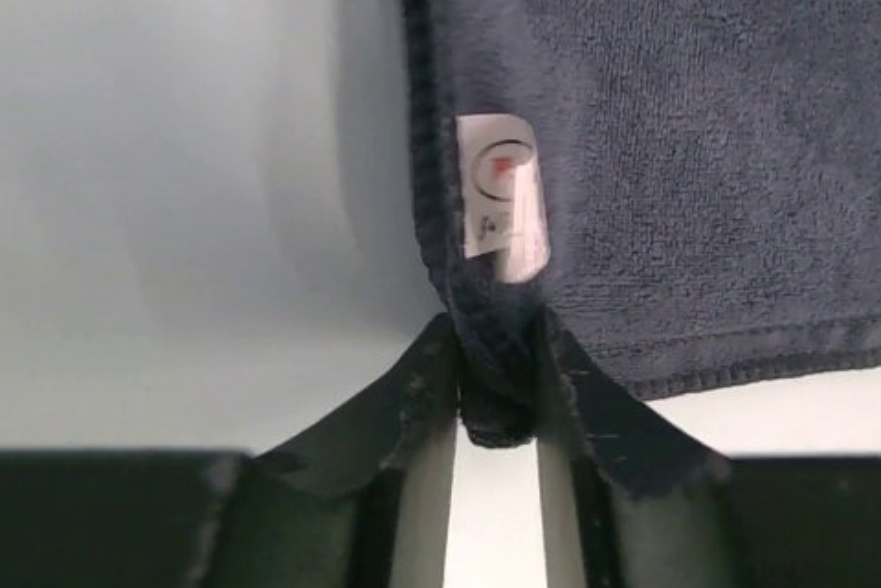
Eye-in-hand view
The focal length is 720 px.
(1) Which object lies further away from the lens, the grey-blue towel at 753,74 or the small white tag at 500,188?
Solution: grey-blue towel
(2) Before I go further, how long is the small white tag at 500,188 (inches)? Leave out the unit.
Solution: 1.3
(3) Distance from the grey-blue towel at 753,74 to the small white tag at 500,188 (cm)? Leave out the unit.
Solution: 7.1
